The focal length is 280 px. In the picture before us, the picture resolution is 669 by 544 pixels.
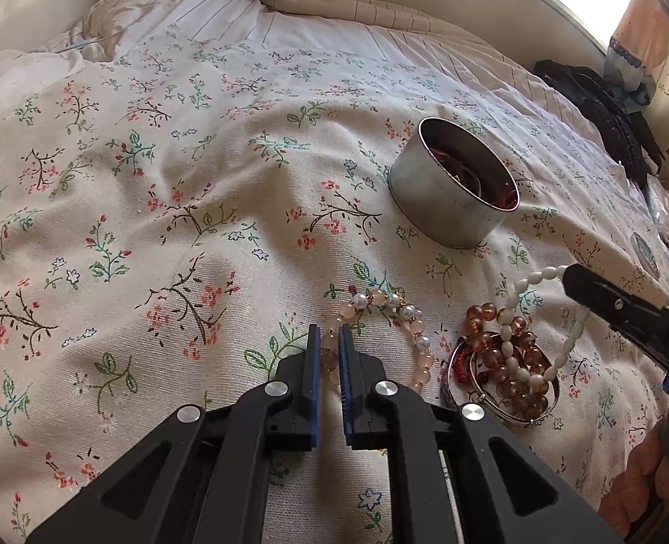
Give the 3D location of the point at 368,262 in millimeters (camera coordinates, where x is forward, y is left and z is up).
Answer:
(153, -18, 5)

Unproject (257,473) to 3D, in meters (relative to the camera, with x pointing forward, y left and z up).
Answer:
(0.051, 0.017, -0.046)

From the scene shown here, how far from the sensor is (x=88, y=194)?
131mm

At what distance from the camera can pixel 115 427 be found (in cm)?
8.3

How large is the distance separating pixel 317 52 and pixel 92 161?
0.390 metres

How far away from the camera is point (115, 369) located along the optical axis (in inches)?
3.59

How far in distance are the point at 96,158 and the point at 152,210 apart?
0.066m

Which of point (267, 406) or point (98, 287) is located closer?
point (267, 406)

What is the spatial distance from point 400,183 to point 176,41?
0.484 metres

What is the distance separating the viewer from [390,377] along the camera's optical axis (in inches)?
5.03

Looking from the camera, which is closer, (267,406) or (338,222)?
(267,406)

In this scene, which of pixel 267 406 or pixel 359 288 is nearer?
pixel 267 406

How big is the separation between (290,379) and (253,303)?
0.044 metres

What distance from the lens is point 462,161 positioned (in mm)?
223

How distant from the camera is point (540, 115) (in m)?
0.460

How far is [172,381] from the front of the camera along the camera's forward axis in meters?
0.102

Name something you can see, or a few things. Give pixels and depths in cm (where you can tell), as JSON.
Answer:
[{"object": "black bag", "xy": [603, 115]}, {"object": "round metal tin", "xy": [453, 193], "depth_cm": 16.2}, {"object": "pink bead bracelet", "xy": [396, 321]}, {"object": "white bracelet", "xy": [541, 326]}, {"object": "flowered bedspread", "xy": [166, 193], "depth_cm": 18.0}]

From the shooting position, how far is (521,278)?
7.60 inches
